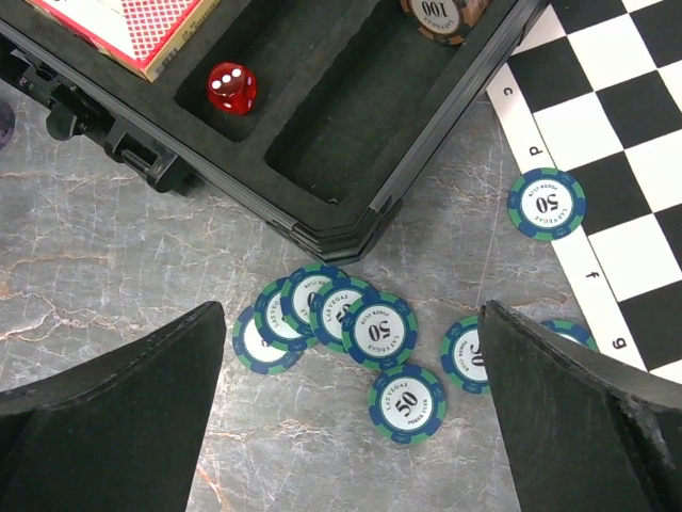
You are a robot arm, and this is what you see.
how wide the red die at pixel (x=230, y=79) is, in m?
Close to 0.022 m.
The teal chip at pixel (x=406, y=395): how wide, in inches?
Best guess: 1.6 in.
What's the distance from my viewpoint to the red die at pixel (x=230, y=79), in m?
Around 0.211 m.
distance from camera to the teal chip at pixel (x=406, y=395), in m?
0.237 m from the camera.
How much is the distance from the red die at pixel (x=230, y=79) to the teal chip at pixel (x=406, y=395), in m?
Around 0.176 m.
